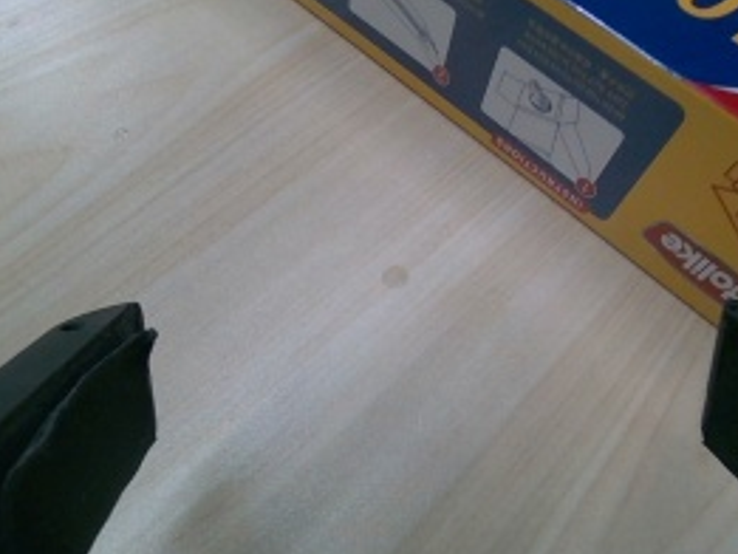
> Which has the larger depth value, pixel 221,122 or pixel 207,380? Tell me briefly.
Looks like pixel 221,122.
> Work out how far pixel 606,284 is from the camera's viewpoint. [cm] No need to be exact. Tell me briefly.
Close to 16 cm.
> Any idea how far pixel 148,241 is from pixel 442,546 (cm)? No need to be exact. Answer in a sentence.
They're about 10 cm apart.
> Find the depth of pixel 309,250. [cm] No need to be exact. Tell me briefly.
16 cm or so.
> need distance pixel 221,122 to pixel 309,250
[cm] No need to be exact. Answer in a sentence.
They're about 5 cm apart.
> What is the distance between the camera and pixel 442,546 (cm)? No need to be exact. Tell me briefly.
Roughly 13 cm.
